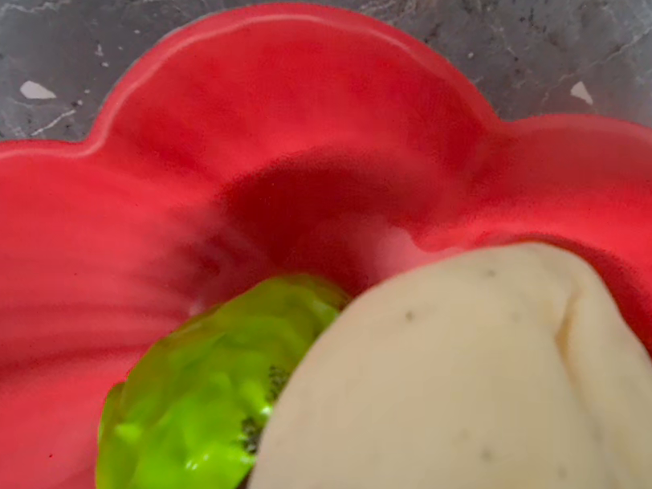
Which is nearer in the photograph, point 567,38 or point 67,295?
point 567,38

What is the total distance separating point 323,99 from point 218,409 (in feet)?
0.223

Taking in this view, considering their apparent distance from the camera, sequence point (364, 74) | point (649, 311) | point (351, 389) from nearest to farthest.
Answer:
1. point (351, 389)
2. point (364, 74)
3. point (649, 311)

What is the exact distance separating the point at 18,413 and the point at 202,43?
122 millimetres

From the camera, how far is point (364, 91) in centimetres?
12.6

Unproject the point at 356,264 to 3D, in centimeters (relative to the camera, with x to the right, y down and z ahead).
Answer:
(1.1, 0.6, 18.0)

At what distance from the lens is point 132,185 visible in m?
0.146

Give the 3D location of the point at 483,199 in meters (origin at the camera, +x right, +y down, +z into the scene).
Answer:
(0.044, -0.011, 0.147)

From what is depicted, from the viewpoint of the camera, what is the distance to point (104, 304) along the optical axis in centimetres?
18.4

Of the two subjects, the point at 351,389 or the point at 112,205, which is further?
the point at 112,205

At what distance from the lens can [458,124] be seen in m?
0.117

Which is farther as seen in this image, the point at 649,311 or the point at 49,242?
the point at 49,242

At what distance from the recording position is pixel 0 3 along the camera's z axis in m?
0.173

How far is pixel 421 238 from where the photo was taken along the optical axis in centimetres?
17.1

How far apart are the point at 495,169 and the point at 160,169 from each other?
0.264ft

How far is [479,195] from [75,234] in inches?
4.21

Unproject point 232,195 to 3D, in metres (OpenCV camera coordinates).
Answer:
(-0.024, -0.014, 0.165)

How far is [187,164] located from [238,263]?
0.149 ft

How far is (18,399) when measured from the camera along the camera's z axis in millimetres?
184

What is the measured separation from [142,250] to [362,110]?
0.258ft

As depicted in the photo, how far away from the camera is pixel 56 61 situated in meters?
0.177

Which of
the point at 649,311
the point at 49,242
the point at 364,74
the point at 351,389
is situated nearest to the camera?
the point at 351,389

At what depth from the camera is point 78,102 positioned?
0.180 m
